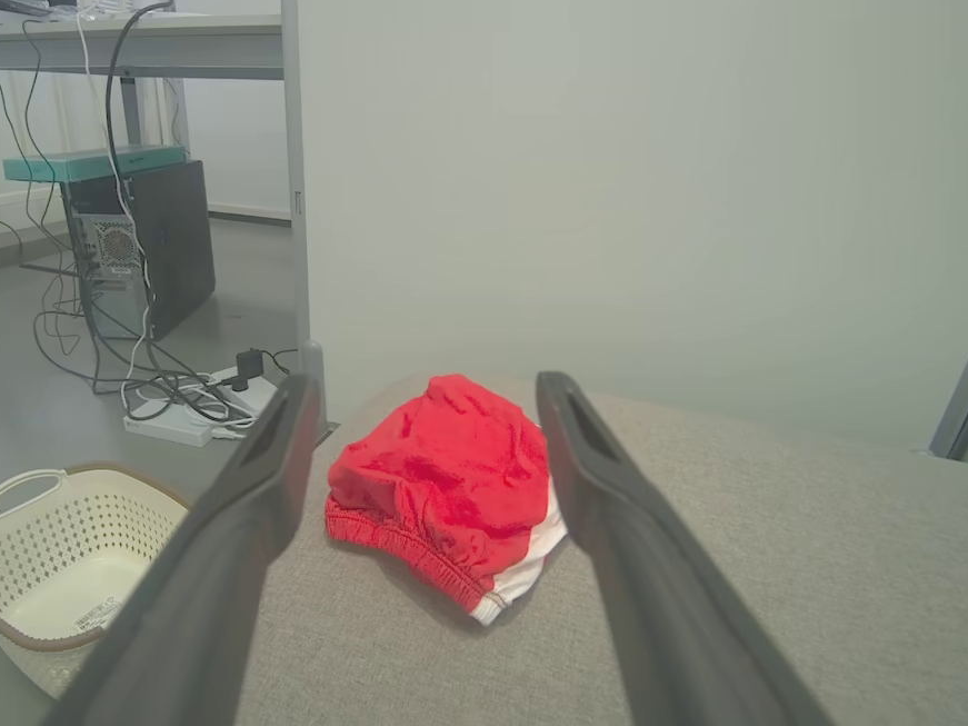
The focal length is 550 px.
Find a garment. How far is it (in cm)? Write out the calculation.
Pixel: (448, 481)
Edges: (364, 436), (555, 547)
Span in pixels = √((555 − 364)² + (547 − 436)²) = 221 px
Real span ≈ 15.2 cm
Distance from the camera = focal length × real span / span in pixels = 550 × 15.2 / 221 = 37.8 cm
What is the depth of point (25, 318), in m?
1.735
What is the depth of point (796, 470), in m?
0.445
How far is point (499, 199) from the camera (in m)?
0.801
